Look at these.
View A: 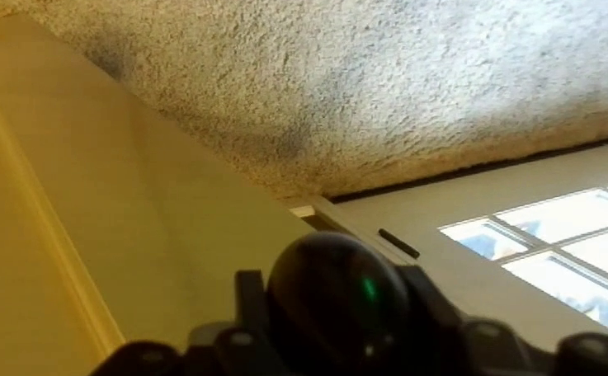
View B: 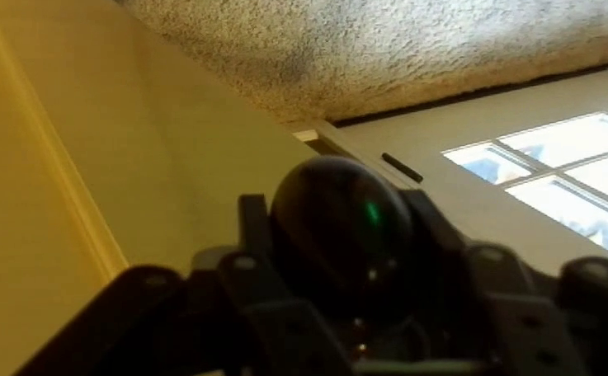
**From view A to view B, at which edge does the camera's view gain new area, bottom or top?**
Bottom.

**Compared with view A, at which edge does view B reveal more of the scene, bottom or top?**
Bottom.

